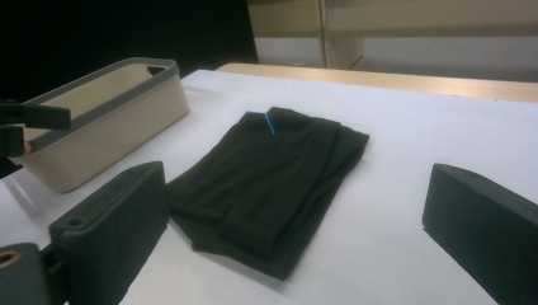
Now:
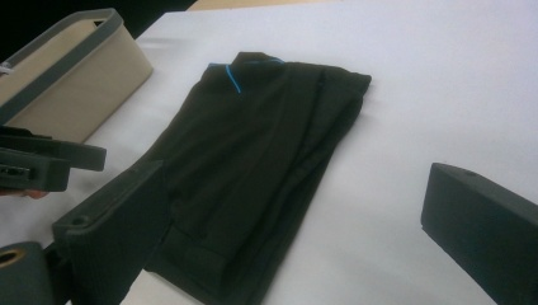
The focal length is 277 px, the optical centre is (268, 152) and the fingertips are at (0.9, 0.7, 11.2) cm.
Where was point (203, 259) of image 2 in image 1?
[260, 230]
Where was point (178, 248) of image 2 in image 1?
[237, 225]
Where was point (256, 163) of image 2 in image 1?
[291, 178]
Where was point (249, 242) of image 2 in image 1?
[288, 226]
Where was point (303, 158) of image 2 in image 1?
[324, 180]
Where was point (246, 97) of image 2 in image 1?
[279, 137]
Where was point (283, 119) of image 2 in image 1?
[310, 153]
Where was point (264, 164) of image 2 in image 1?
[297, 179]
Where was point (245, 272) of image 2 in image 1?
[284, 246]
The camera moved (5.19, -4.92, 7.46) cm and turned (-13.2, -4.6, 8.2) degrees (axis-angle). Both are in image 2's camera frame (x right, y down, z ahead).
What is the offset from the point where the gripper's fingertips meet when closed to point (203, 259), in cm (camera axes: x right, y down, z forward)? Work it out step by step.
Match in image 1: (260, 230)
Lens distortion: small
Without the rotation = (260, 230) rotated by (13.2, 4.6, -8.2) degrees = (289, 163)
Parallax in y = 163 - 259 = -96 px
Pixels from centre = 163 - 152 = 11 px
Depth = (focal length × move down - pixels from centre × move ahead) / parallax = (277 × (-4.92) - 11 × 7.46) / (-96) = (-1362.84 - 82.06) / (-96) = -1444.9 / (-96) = 15.1 cm
Right of the camera = (x - centre x) × depth / focal length = (203 - 268) × 15.1 / 277 = -3.5 cm
Down from the camera = (y - centre y) × depth / focal length = (259 - 152) × 15.1 / 277 = 5.8 cm
Offset = (right, down, depth) - fingertips = (-3.5, 5.8, 15.1) - (0.9, 0.7, 11.2) = (-4.4, 5.1, 3.9) cm
Between the fingers? no
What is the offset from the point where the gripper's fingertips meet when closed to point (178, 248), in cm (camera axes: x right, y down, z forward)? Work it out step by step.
Match in image 1: (237, 225)
Lens distortion: small
Without the rotation = (237, 225) rotated by (13.2, 4.6, -8.2) degrees = (266, 162)
Parallax in x = 266 - 178 = 88 px
Pixels from centre = 266 - 268 = -2 px
Depth = (focal length × move right - pixels from centre × move ahead) / parallax = (277 × 5.19 - (-2) × 7.46) / 88 = (1437.63 - (-14.92)) / 88 = 1452.55 / 88 = 16.5 cm
Right of the camera = (x - centre x) × depth / focal length = (178 - 268) × 16.5 / 277 = -5.4 cm
Down from the camera = (y - centre y) × depth / focal length = (248 - 152) × 16.5 / 277 = 5.7 cm
Offset = (right, down, depth) - fingertips = (-5.4, 5.7, 16.5) - (0.9, 0.7, 11.2) = (-6.3, 5.0, 5.3) cm
Between the fingers? no
